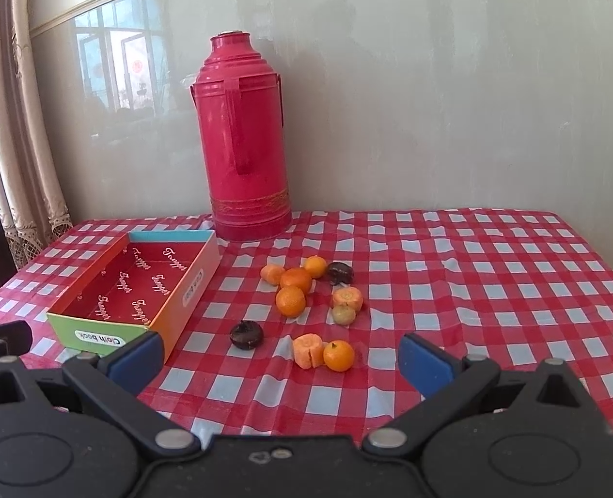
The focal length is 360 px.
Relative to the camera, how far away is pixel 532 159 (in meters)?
0.638

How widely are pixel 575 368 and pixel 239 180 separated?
1.825 ft

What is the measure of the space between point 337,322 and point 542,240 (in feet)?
1.420

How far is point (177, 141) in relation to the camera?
2.355 ft

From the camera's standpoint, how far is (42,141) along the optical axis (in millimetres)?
680

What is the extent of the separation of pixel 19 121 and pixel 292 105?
0.669 m

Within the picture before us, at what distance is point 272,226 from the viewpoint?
634 mm

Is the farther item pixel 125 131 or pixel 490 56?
pixel 125 131

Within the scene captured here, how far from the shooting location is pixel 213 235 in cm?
53.5

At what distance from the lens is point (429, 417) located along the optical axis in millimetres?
64

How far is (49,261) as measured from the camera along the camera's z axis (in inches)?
23.64

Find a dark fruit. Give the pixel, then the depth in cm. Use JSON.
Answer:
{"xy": [246, 334], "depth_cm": 39.0}

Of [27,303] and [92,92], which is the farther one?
[92,92]

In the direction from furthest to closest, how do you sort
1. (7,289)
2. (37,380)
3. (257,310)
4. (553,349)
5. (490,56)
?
(490,56)
(7,289)
(257,310)
(553,349)
(37,380)

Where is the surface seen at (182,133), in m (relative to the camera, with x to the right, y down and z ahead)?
(-0.260, -0.247, 0.708)

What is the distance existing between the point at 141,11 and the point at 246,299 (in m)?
0.643

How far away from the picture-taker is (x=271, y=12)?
0.578 metres

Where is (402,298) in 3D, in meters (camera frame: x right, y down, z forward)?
(0.126, 0.064, 0.459)
